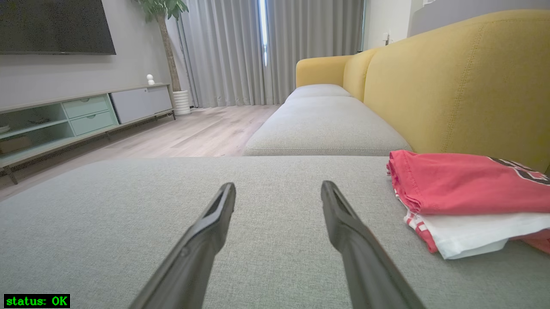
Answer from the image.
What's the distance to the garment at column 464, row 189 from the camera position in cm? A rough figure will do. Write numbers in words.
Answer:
Twenty-five centimetres.
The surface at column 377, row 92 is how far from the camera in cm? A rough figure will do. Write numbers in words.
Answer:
One hundred fifteen centimetres.
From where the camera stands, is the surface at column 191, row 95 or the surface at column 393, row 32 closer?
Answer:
The surface at column 393, row 32.
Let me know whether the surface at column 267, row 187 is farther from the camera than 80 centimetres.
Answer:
No.
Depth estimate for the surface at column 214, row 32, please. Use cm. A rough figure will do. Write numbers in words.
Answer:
Three hundred forty-three centimetres.
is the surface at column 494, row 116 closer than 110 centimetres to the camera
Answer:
Yes.
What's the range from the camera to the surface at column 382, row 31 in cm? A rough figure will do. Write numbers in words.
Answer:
Two hundred eight centimetres.
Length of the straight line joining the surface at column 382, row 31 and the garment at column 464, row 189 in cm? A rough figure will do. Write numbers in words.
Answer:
Two hundred forty-eight centimetres.
